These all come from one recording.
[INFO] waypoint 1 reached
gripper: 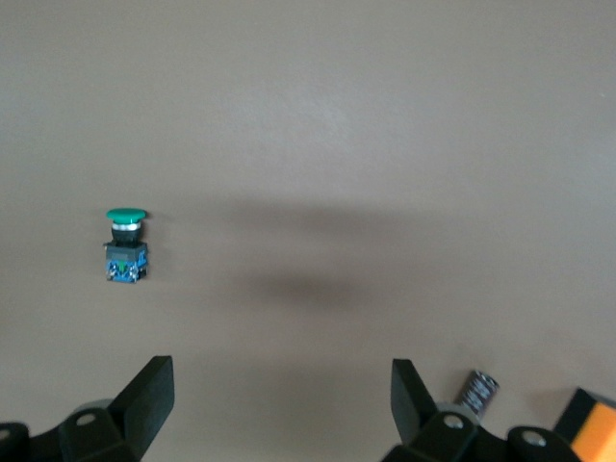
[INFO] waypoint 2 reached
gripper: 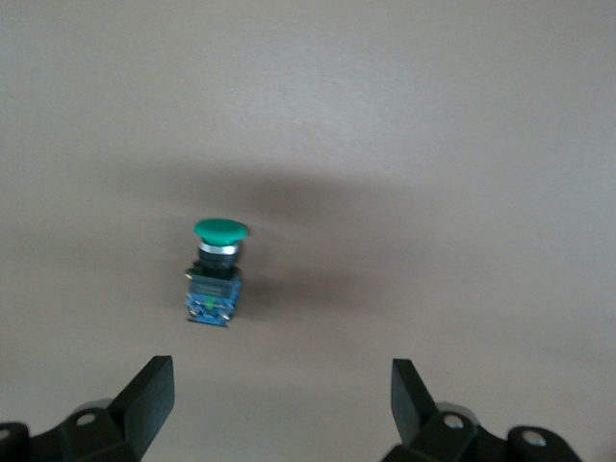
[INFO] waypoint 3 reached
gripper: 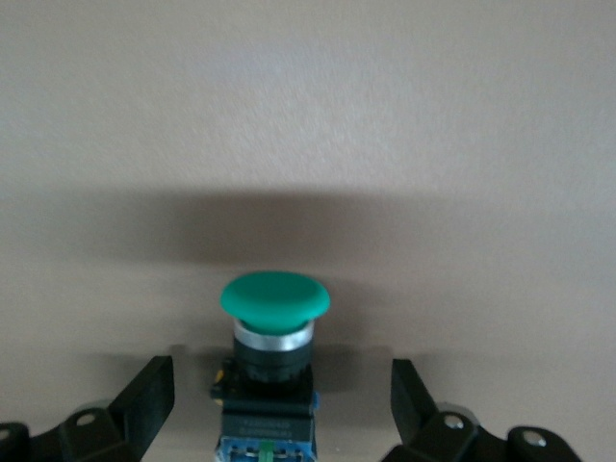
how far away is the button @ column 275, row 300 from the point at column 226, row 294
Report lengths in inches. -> 0.7in.
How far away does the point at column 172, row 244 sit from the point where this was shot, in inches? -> 5.9in.
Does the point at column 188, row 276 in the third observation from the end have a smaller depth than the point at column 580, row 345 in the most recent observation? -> No.
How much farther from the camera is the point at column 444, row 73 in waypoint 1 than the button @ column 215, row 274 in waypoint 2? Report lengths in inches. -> 4.1in.
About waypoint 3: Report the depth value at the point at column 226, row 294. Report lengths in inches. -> 5.3in.
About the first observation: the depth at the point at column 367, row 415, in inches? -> 18.3in.
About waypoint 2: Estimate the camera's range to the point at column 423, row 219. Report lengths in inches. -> 11.7in.
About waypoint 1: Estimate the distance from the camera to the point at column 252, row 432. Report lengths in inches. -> 18.6in.
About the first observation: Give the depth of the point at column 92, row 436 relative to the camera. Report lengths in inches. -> 3.9in.
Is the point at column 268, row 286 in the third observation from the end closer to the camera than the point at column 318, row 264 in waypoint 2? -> No.
